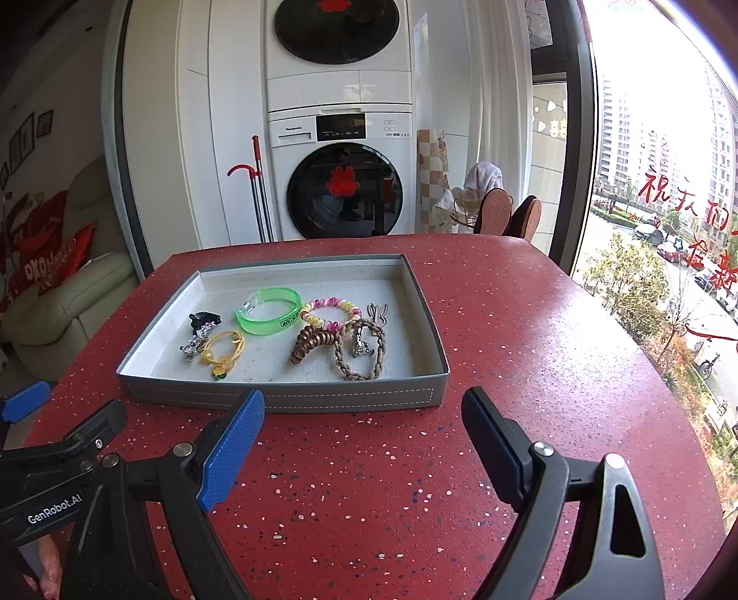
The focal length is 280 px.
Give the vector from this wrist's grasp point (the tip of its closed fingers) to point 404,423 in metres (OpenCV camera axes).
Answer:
(0.031, 0.042, 0.066)

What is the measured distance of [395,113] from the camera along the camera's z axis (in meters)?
0.926

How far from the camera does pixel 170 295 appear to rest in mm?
373

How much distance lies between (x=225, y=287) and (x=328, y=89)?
97.5 centimetres

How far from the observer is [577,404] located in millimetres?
185

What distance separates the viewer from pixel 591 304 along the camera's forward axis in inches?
11.87

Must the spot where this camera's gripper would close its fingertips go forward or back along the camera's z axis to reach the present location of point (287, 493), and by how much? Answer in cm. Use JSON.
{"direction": "forward", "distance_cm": 2.2}

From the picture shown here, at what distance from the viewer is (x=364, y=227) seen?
120.0 cm

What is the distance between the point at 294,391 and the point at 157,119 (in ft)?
3.464

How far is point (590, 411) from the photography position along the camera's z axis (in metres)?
0.176

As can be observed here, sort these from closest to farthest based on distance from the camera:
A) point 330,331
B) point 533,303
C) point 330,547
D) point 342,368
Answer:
point 330,547 → point 342,368 → point 330,331 → point 533,303

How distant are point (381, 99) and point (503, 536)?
1.254 meters

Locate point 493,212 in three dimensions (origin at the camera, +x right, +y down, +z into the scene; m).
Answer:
(0.402, -0.312, 0.756)

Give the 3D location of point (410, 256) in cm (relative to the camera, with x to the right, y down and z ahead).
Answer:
(7.7, -9.1, 43.1)

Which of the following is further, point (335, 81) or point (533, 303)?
point (335, 81)

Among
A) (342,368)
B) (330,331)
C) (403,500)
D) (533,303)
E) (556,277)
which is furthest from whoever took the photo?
(556,277)

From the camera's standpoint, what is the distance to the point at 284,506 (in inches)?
5.64

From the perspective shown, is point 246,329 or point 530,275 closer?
point 246,329

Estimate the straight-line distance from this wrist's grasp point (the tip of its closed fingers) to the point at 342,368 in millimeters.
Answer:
100

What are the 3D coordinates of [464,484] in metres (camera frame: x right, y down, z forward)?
(0.066, 0.109, 0.150)

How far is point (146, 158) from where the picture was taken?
2.214 ft

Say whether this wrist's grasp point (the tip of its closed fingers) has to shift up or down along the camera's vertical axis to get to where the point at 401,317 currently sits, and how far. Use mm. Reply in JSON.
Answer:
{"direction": "up", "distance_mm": 34}

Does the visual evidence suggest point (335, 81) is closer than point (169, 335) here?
No

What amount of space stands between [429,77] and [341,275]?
4.046ft

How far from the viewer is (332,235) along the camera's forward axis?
121.8 cm

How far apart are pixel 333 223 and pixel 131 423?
1.123 m

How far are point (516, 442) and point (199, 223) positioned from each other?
43.55 inches
